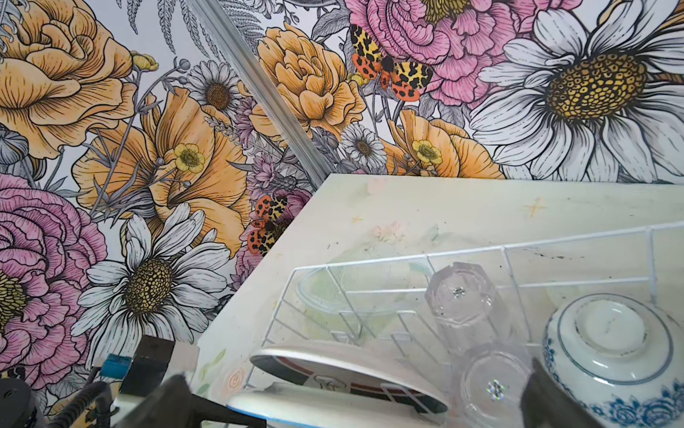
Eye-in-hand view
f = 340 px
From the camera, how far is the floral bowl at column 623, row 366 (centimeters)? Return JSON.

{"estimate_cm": 24.9}

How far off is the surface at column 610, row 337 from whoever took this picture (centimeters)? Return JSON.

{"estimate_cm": 26.0}

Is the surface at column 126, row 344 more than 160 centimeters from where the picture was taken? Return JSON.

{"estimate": false}

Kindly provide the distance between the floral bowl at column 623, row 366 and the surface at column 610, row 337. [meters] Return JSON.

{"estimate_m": 0.020}

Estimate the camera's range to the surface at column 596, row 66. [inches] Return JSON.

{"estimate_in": 14.4}

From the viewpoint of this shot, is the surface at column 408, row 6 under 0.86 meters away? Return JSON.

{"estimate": true}

